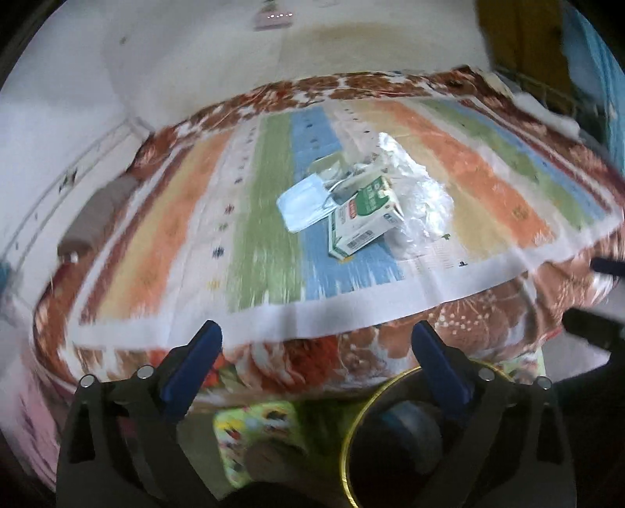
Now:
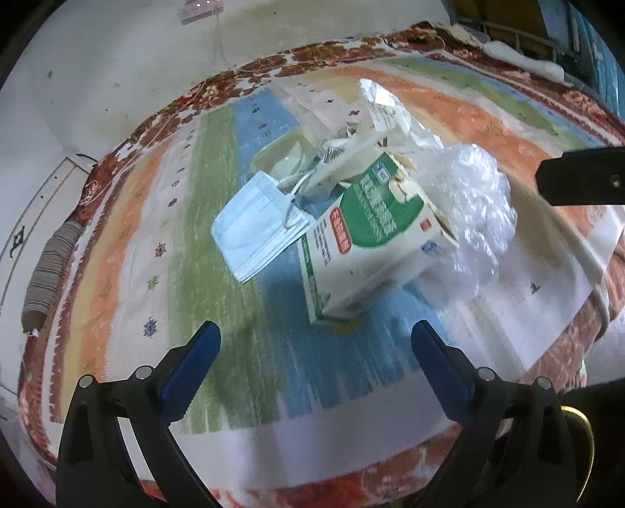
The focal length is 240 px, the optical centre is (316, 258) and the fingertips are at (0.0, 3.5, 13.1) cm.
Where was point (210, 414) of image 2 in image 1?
[257, 296]
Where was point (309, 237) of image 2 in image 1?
[336, 213]
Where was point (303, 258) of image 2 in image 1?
[330, 222]
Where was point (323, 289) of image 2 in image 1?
[338, 235]
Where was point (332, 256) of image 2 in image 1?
[345, 220]
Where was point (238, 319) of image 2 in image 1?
[284, 251]
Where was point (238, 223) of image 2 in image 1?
[295, 200]
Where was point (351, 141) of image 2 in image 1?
[370, 166]
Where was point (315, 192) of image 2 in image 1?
[342, 192]
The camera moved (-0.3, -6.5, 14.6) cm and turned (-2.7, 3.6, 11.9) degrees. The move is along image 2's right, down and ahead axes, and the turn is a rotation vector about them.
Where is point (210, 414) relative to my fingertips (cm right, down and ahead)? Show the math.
In image 1: (257, 296)
Lens distortion: too large to triangulate
Depth by eye ≈ 13.9 cm
Right of the camera ≈ -7.9 cm
Down from the camera ≈ 11.6 cm
From the fingertips = (right, down, depth) − fingertips = (-7.9, 11.6, 13.9) − (0.0, 3.5, 13.1) = (-7.9, 8.1, 0.8) cm
Between the fingers? no
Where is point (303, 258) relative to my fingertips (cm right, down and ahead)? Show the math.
In image 1: (330, 222)
Lens distortion: small
With the camera's turn undone = (330, 222) rotated by (2.7, -3.6, -11.9) degrees = (306, 210)
Shift in y = 210 − 258 = -48 px
Pixels from centre = 210 − 258 = -48 px
Depth = (focal length × move down − pixels from centre × move ahead) / shift = (240 × (-6.5) − (-48) × 14.6) / (-48) = (-1560 − (-700.8)) / (-48) = -859.2 / (-48) = 17.9 cm
Right of the camera = (x − centre x) × depth / focal length = (303 − 316) × 17.9 / 240 = -1.0 cm
Down from the camera = (y − centre y) × depth / focal length = (258 − 258) × 17.9 / 240 = 0.0 cm
From the fingertips = (right, down, depth) − fingertips = (-1.0, 0.0, 17.9) − (0.0, 3.5, 13.1) = (-1.0, -3.5, 4.8) cm
Between the fingers? no
